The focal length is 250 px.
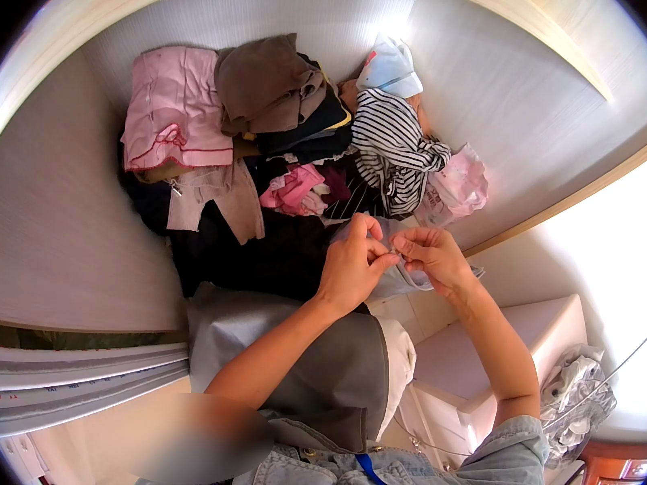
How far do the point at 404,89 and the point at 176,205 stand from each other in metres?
0.567

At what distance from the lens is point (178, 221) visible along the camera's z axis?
438 mm

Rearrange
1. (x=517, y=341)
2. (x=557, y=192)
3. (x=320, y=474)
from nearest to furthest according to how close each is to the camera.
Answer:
(x=320, y=474)
(x=517, y=341)
(x=557, y=192)

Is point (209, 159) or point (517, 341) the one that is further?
point (209, 159)

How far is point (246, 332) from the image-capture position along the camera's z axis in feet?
1.237

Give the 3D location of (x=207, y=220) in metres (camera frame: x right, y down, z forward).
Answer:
(-0.251, -0.050, 0.499)

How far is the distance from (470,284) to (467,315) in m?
0.041

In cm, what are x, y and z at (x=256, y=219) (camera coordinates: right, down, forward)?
(-14.0, -5.0, 51.3)

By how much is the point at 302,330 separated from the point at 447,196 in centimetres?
48.3

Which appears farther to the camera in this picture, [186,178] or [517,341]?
[186,178]

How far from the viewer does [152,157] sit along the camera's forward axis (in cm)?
33.7

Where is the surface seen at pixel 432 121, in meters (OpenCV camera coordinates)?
(0.291, -0.333, 0.579)

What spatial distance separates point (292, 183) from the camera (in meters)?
0.567

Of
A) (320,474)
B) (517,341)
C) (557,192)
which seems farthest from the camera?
(557,192)

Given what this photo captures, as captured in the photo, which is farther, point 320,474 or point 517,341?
point 517,341

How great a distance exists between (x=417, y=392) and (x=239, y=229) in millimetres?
522

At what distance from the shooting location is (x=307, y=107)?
1.248 ft

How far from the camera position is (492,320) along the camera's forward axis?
24.4 cm

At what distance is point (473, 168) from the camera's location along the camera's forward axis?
0.500 meters

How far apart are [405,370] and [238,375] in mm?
246

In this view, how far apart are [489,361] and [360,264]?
0.713ft

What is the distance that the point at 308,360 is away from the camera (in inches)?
13.33

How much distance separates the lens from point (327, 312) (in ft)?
0.887
